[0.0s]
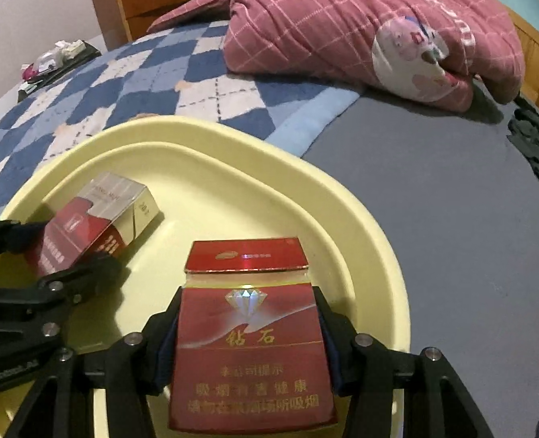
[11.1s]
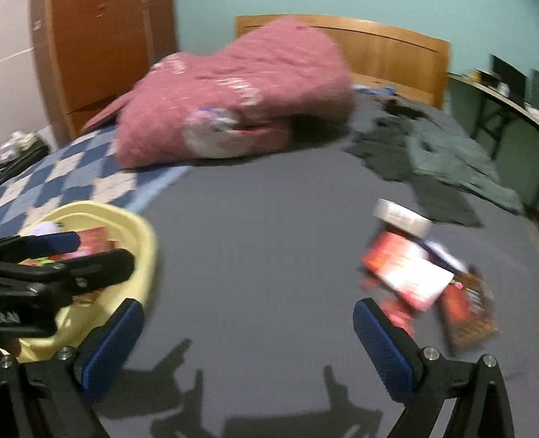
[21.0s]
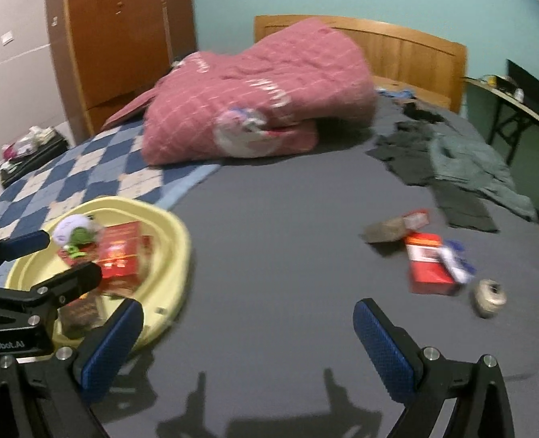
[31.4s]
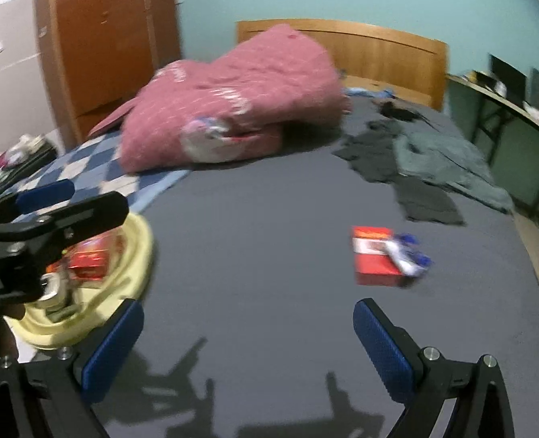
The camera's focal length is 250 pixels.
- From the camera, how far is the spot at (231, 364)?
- Seen from the camera, the spot at (231, 364) lies at a depth of 207 mm.
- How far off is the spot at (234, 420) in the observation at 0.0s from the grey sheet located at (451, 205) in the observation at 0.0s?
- The grey sheet located at (451, 205) in the observation at 0.0s and the spot at (234, 420) in the observation at 0.0s are 215 mm apart.
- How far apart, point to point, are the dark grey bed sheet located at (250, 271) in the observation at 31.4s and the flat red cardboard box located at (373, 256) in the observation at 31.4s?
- A string stretched from the dark grey bed sheet located at (250, 271) in the observation at 31.4s to the flat red cardboard box located at (373, 256) in the observation at 31.4s would measure 152 mm.
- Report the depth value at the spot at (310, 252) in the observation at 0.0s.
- From the lens, the spot at (310, 252) in the observation at 0.0s is about 129 mm away.
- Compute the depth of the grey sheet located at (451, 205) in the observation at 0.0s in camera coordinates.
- The camera's distance to the grey sheet located at (451, 205) in the observation at 0.0s comes out to 171 mm.
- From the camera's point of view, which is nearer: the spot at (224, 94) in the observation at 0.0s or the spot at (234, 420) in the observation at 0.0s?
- Looking at the spot at (224, 94) in the observation at 0.0s and the spot at (234, 420) in the observation at 0.0s, what sits nearer the lens is the spot at (234, 420) in the observation at 0.0s.
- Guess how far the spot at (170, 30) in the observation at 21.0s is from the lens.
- The scene depth at the spot at (170, 30) in the observation at 21.0s is 1324 mm.
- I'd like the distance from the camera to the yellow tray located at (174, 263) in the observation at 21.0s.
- The yellow tray located at (174, 263) in the observation at 21.0s is at a depth of 254 mm.
